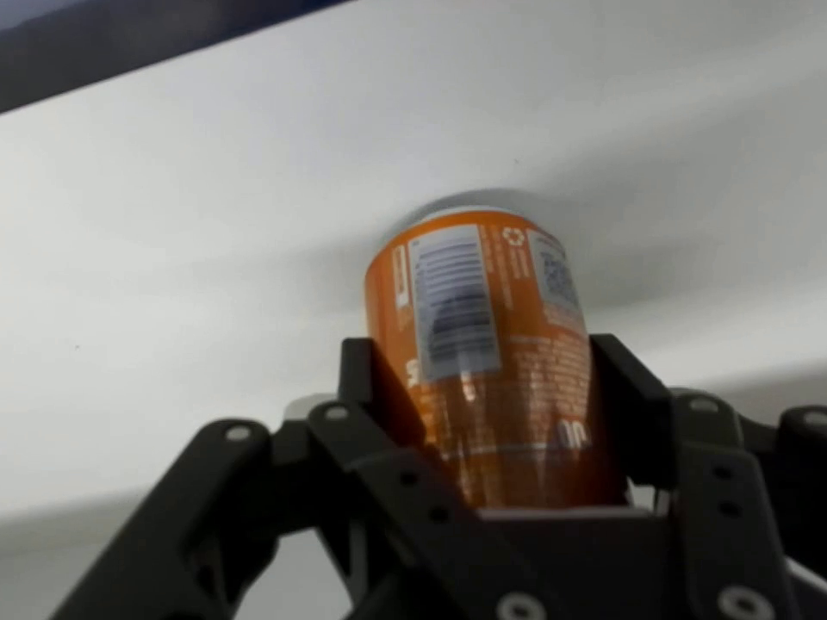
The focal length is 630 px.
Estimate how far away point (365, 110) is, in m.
0.135
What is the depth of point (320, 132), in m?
0.139
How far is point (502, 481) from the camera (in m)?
0.123
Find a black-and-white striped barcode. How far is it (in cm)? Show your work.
Pixel: (456, 330)
Opposite edges: (415, 308), (489, 296)
Apparent size = √((489 - 415)² + (308 - 296)²) = 75 px
Real size ≈ 1.7 cm
Depth = focal length × real size / apparent size = 630 × 1.7 / 75 = 14.3 cm
